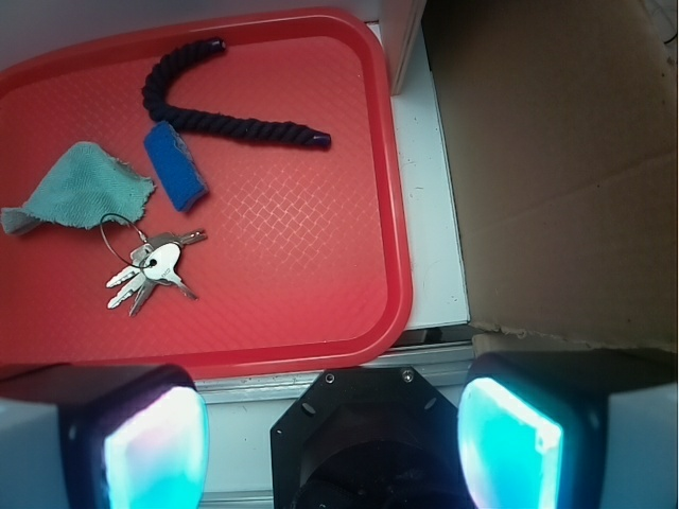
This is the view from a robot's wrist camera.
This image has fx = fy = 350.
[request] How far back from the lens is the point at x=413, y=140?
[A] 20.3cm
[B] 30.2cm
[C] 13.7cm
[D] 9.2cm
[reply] B
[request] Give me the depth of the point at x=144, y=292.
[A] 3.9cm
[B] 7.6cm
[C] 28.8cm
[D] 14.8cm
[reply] C
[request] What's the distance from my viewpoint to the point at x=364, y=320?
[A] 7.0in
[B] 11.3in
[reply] B
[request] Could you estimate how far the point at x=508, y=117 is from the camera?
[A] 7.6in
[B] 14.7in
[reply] A
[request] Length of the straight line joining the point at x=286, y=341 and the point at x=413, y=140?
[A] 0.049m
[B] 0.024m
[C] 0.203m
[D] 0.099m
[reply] C
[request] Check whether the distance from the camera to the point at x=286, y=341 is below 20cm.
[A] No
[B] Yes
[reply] A
